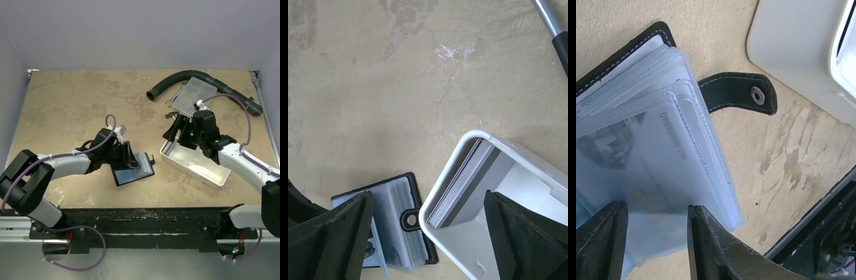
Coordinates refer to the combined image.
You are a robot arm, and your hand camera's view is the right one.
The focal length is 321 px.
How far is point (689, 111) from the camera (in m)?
0.136
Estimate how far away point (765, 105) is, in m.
0.160
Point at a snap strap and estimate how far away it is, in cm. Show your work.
Pixel: (740, 94)
Endpoints: (737, 108), (738, 73)
Apparent span = sqrt((738 - 737)^2 + (108 - 73)^2) = 35 px
Actual span: about 1.9 cm
Distance = focal length * actual span / apparent span = 321 * 1.9 / 35 = 17.4 cm
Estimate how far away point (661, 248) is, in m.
0.172
